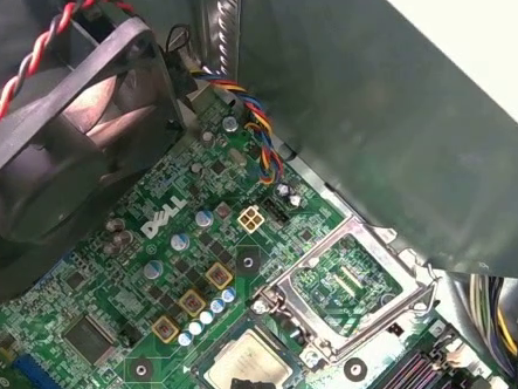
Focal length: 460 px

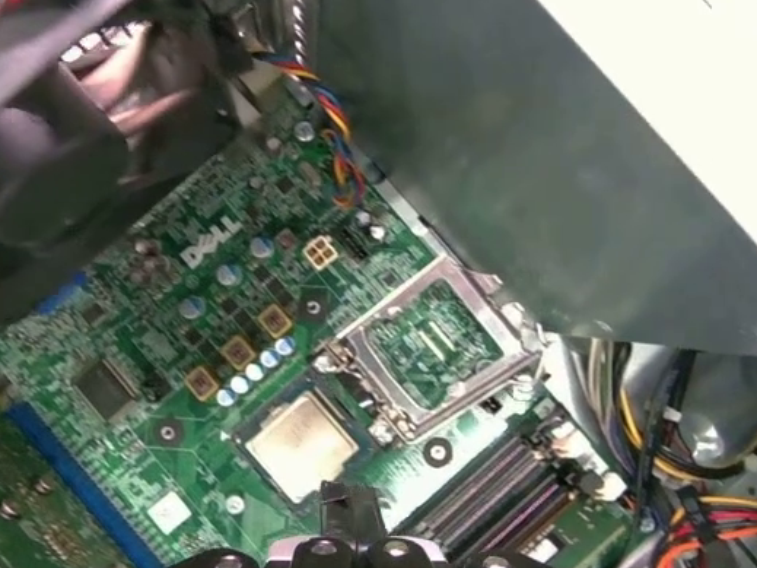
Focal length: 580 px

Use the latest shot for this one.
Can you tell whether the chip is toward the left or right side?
left
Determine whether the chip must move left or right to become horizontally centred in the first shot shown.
right
